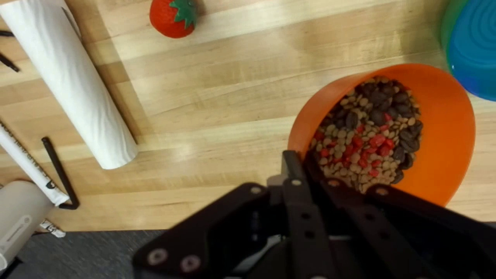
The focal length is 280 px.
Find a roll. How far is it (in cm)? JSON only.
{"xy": [69, 81], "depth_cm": 30.6}
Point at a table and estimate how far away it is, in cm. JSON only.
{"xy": [216, 97], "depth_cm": 34.6}
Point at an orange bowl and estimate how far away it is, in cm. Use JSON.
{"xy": [445, 135], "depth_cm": 19.5}
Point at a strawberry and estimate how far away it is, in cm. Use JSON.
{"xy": [170, 17], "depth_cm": 25.8}
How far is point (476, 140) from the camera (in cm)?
32.4
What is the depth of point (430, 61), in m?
0.28
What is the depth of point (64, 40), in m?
0.29
